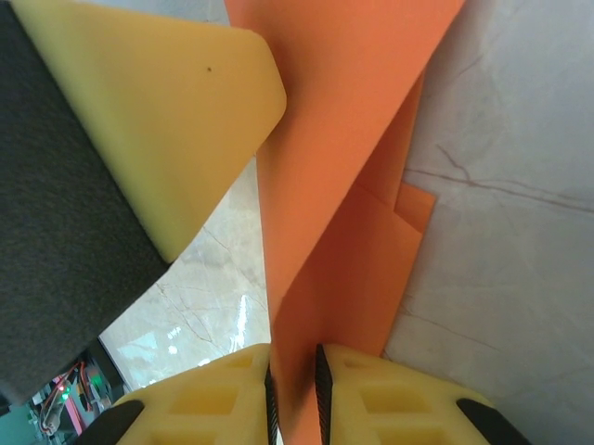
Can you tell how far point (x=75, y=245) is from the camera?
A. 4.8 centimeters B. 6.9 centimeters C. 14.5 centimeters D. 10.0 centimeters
A
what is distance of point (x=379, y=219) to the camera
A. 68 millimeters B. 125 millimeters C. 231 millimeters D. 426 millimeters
A
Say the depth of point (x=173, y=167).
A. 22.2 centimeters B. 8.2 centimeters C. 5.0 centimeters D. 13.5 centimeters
C
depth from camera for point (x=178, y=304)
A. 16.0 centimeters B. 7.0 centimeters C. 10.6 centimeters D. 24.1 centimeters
A
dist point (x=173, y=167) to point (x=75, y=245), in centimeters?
1.6 centimeters.
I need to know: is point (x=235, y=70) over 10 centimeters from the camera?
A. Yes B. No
B
